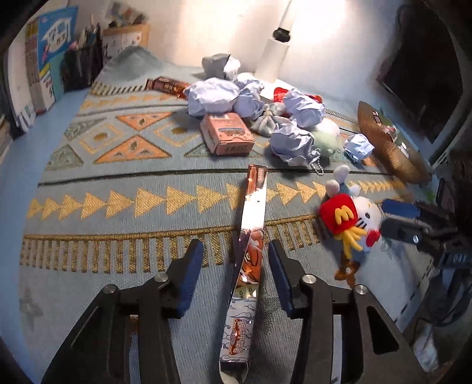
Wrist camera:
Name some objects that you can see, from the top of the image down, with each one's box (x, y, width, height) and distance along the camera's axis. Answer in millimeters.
1. white desk lamp: [254, 0, 46, 100], 307 mm
2. grey fabric pouch: [248, 102, 42, 36], 226 mm
3. small pink box: [200, 113, 55, 42], 180 mm
4. light green plush toy: [311, 131, 29, 26], 213 mm
5. Hello Kitty plush toy: [319, 165, 63, 94], 144 mm

